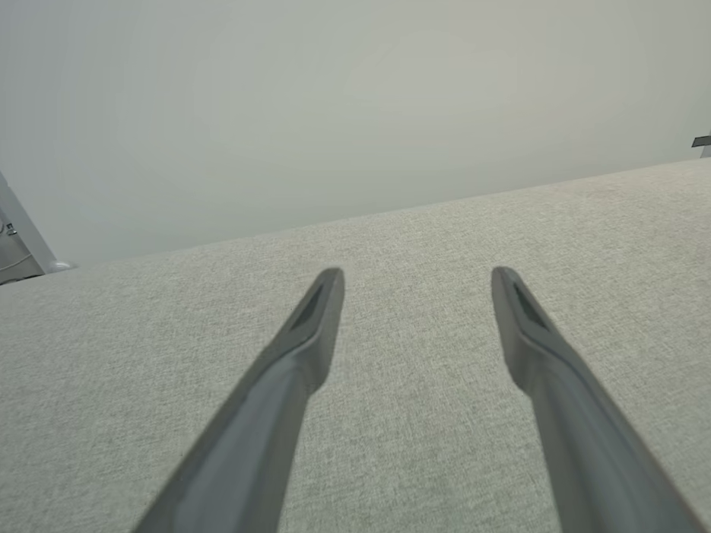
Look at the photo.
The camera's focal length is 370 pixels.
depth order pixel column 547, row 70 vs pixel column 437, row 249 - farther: Pixel column 547, row 70
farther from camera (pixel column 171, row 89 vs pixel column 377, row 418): Pixel column 171, row 89
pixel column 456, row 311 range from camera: 9 inches
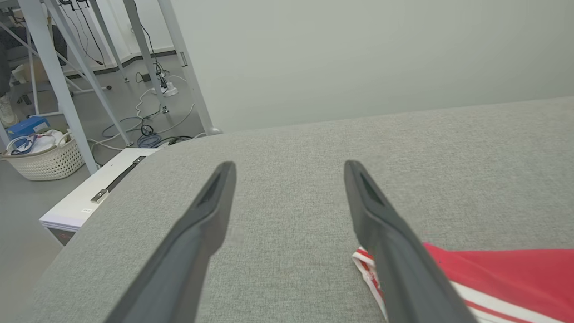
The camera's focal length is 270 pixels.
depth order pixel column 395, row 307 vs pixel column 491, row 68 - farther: Pixel column 491, row 68
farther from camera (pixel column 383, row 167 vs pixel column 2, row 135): Pixel column 2, row 135
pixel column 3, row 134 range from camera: 51 inches
